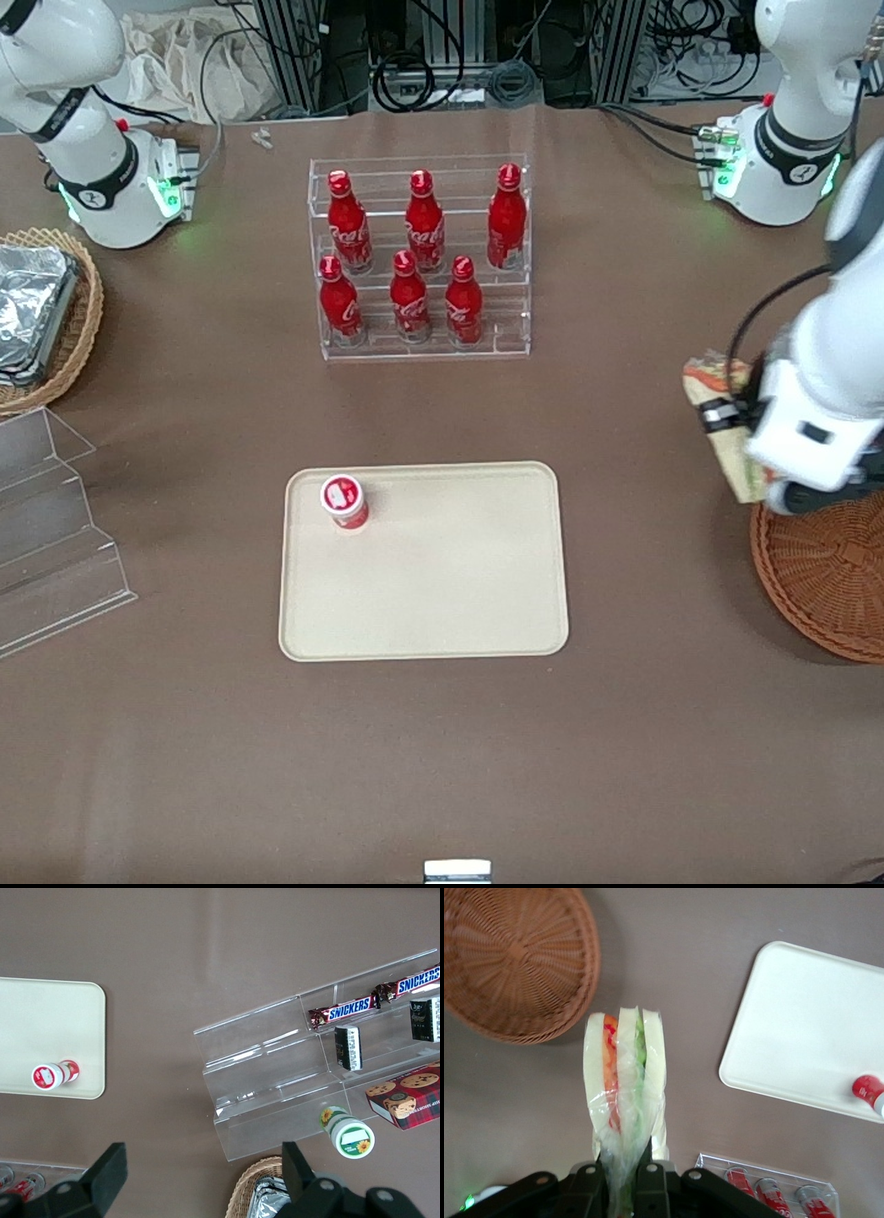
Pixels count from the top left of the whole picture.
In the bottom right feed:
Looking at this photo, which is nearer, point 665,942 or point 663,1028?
point 665,942

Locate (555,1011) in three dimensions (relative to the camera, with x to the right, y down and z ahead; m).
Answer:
(-0.194, -0.079, 0.468)

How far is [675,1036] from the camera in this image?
49.4cm

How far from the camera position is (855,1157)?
56.8cm

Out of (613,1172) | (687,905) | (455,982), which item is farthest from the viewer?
(455,982)

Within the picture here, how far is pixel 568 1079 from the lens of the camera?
0.53 meters

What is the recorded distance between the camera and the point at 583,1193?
0.303 ft

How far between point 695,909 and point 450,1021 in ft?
1.61

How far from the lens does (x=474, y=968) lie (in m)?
0.45

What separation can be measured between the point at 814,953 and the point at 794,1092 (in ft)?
0.83

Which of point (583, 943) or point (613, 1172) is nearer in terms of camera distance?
point (613, 1172)

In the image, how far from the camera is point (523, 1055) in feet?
1.71

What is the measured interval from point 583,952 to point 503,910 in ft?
0.46

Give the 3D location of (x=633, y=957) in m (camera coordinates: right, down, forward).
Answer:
(-0.055, -0.167, 0.449)

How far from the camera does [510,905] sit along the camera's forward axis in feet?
1.37

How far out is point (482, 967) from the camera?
0.45 metres

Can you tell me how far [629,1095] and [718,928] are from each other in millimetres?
387

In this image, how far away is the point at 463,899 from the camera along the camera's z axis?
416mm

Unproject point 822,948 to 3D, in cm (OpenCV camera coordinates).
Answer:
(25.4, -17.6, 43.2)

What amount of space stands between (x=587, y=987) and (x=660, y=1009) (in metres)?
0.13

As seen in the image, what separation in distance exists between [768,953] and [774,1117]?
1.045ft

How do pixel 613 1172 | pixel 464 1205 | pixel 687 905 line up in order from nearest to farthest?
1. pixel 613 1172
2. pixel 687 905
3. pixel 464 1205

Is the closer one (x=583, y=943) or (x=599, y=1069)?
(x=599, y=1069)
